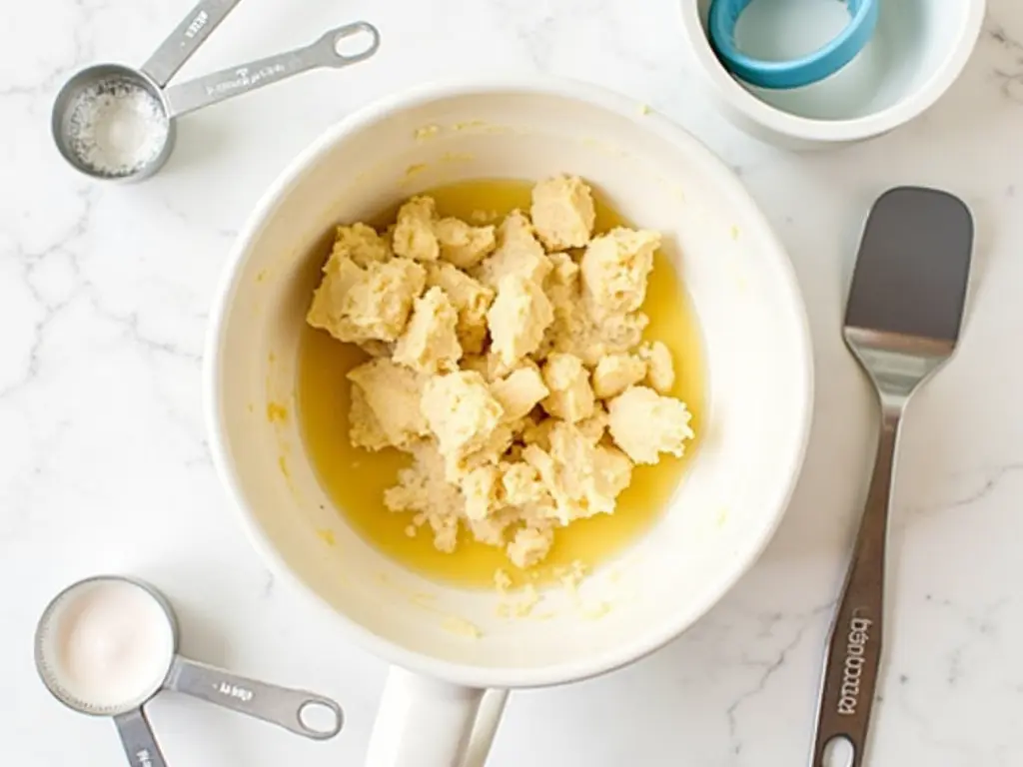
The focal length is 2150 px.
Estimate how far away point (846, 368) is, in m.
0.718
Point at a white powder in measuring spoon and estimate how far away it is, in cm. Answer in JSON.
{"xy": [110, 644], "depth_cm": 72.1}
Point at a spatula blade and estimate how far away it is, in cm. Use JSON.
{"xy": [912, 266], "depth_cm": 71.1}
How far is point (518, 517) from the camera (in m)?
0.696
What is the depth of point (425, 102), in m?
0.660
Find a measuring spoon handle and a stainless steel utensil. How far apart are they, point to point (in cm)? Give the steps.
Measuring spoon handle: at (270, 71), depth: about 71.3 cm
Stainless steel utensil: at (150, 111), depth: about 72.6 cm
Difference across the image: about 4.4 cm
Depth difference = 72.6 - 71.3 = 1.3 cm
Total distance = sqrt(difference across the image^2 + depth difference^2) = sqrt(4.4^2 + 1.3^2) = 4.6 cm
